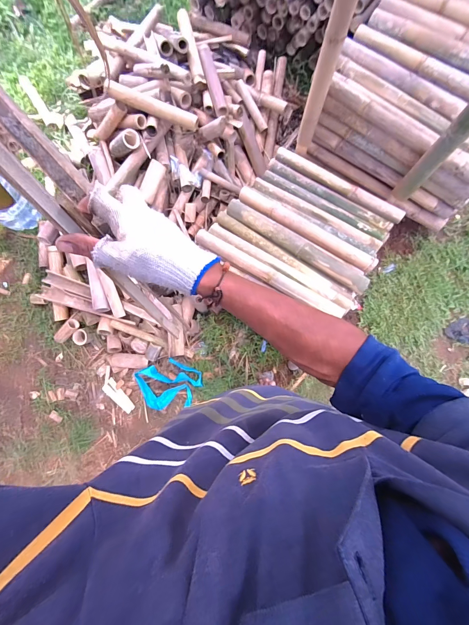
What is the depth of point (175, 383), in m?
1.415
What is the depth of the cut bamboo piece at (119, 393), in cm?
151.9
